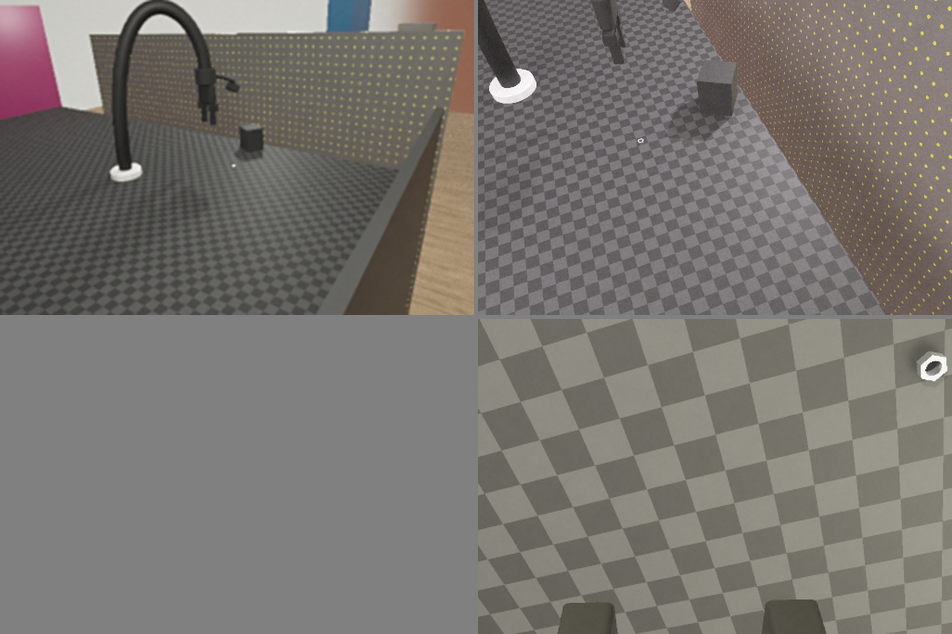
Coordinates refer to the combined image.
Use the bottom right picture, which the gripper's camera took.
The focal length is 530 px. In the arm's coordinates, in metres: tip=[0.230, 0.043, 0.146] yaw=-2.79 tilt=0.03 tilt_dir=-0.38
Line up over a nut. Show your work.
Nut: at (934, 371)
Going straight down, the gripper lands at: (687, 401)
Offset right in the picture ≈ 0.099 m
Offset up in the picture ≈ 0.013 m
Picture right, in the arm's axes = (cos(yaw), sin(yaw)) = (cos(-2.79), sin(-2.79)) = (-0.939, -0.344)
Picture up, in the arm's axes = (-sin(yaw), cos(yaw)) = (0.344, -0.939)
Move = offset right × picture right + offset up × picture up = 0.099 × (-0.939, -0.344) + 0.013 × (0.344, -0.939) = (-0.088, -0.046) m
New position = tip + move = (0.230, 0.043) + (-0.088, -0.046) = (0.142, -0.003) m
Length of the move = √((-0.088)² + (-0.046)²) = 0.099 m
Lined up to begin with (within 0.02 m)? 0.099 ≥ 0.02, so no
